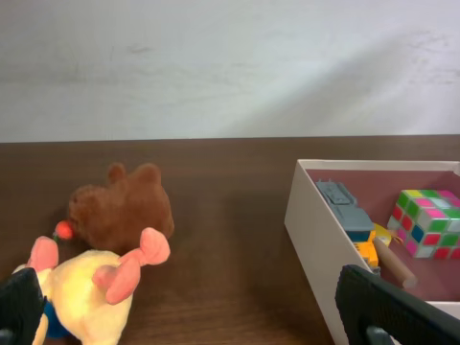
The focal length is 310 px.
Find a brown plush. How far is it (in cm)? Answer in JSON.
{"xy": [118, 209], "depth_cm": 32.4}
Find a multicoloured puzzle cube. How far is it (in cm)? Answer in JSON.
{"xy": [435, 223], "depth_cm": 32.3}
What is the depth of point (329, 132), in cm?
65.7
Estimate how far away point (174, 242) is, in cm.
36.5
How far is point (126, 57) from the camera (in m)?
0.55
